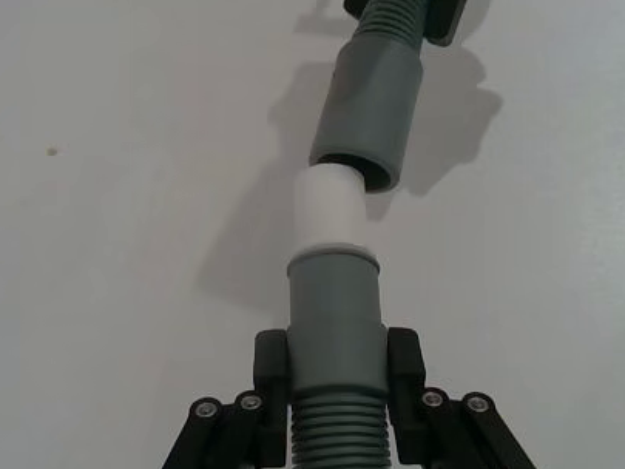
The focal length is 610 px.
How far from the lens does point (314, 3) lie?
34.1 centimetres

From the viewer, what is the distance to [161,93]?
321 millimetres

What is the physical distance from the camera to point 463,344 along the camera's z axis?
0.739 feet

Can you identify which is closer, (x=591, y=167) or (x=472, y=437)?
(x=472, y=437)

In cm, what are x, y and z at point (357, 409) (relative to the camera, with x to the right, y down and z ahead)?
(1.1, 4.4, 14.9)

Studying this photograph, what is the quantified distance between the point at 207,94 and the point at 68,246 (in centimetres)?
10.3

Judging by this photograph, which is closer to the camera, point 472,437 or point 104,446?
point 472,437

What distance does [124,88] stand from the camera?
0.327m

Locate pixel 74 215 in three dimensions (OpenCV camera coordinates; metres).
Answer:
(-0.112, -0.009, 0.289)

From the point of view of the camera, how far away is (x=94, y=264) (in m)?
0.274

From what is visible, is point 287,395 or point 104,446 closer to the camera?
point 287,395

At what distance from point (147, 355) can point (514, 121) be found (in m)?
0.190

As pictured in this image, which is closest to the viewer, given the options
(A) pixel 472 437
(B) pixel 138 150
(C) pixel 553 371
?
(A) pixel 472 437

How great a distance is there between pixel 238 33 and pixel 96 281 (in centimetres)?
15.6

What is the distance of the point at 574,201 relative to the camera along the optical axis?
0.251 meters

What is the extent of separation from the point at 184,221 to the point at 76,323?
6.4 cm

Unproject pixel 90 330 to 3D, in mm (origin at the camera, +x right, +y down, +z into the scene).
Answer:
(-94, 41, 257)

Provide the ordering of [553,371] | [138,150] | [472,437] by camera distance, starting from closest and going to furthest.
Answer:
1. [472,437]
2. [553,371]
3. [138,150]

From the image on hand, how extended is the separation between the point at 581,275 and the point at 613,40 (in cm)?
13.0

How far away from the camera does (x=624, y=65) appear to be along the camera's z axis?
0.934 ft

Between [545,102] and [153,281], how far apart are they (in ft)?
0.634

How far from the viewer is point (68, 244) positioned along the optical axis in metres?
0.282

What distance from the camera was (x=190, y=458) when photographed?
0.437 feet
